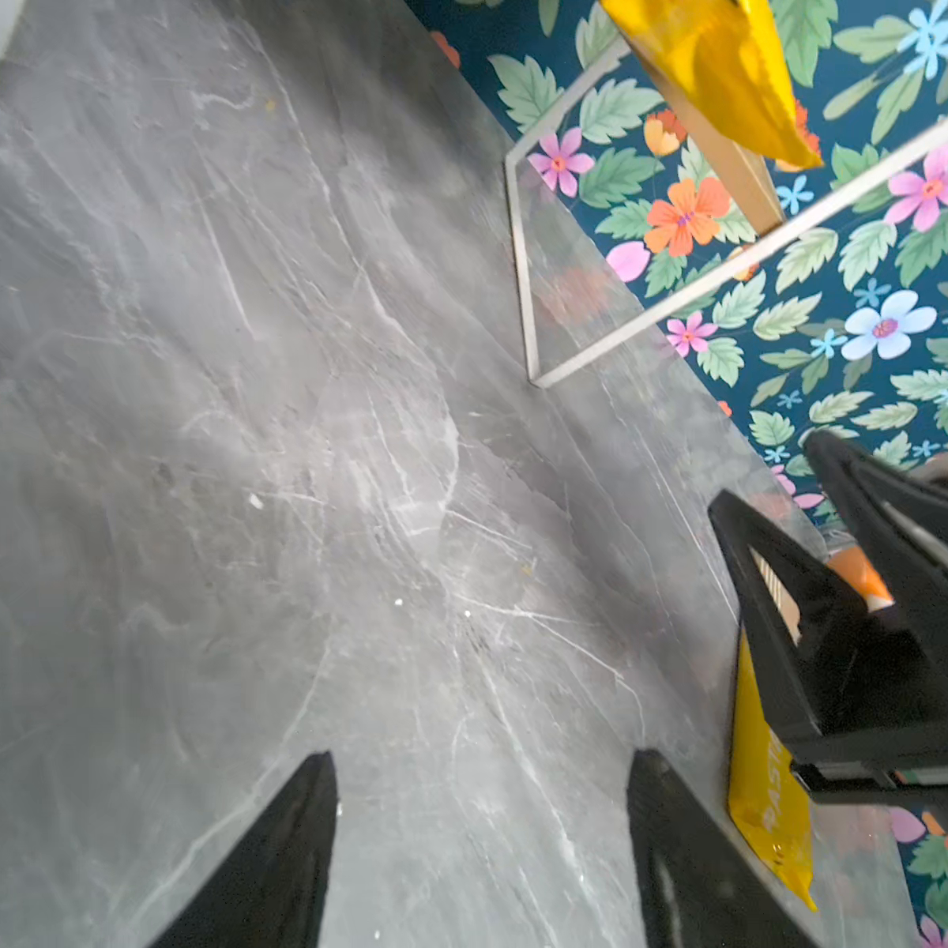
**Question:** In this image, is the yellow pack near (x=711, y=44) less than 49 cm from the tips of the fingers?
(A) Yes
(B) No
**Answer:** (A) Yes

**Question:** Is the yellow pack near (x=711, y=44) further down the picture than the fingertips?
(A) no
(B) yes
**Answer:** (A) no

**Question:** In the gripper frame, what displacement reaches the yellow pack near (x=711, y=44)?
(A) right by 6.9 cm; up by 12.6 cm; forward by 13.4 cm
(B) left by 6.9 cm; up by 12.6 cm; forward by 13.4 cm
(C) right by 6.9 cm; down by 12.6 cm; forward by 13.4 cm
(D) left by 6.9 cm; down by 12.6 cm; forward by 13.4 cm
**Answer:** (A) right by 6.9 cm; up by 12.6 cm; forward by 13.4 cm

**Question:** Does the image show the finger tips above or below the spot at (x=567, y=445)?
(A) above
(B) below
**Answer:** (B) below

